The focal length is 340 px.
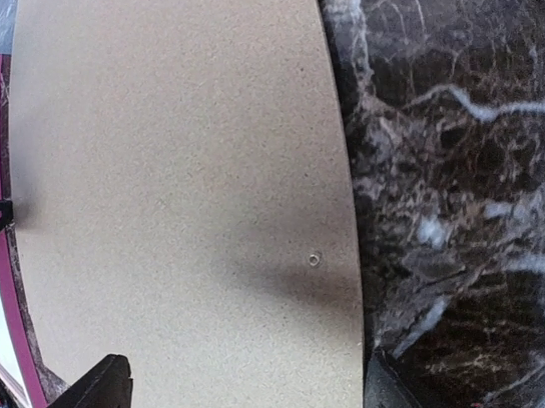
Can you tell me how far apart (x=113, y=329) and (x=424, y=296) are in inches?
6.36

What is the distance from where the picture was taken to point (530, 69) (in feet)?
0.23

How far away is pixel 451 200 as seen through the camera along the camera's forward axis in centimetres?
8.5

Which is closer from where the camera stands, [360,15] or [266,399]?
[360,15]

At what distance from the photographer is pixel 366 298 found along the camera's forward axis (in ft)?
0.33

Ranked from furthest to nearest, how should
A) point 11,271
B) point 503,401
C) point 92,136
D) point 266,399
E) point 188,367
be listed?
point 11,271
point 92,136
point 188,367
point 266,399
point 503,401

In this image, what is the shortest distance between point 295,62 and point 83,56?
0.15m

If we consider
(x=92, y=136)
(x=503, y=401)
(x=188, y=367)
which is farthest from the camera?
(x=92, y=136)

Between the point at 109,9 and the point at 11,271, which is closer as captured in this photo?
the point at 109,9

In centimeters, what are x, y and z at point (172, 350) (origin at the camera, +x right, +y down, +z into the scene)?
(-4.5, 6.8, 14.4)

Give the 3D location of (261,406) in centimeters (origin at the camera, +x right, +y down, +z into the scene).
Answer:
(-0.3, 8.0, 11.9)

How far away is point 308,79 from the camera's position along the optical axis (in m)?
0.10

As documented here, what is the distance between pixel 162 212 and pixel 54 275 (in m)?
0.14

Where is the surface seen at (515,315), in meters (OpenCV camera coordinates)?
(0.068, 0.031, 0.076)

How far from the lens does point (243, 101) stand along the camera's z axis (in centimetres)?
11.4

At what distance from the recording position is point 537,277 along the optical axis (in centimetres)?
7.3

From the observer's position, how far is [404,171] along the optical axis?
91 mm

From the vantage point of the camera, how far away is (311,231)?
0.10 m

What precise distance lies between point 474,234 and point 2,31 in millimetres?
501

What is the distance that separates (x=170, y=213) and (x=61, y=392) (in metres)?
0.26

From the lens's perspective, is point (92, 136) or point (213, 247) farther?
point (92, 136)

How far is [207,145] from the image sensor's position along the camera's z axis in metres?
0.12

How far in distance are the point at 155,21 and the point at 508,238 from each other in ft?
0.53
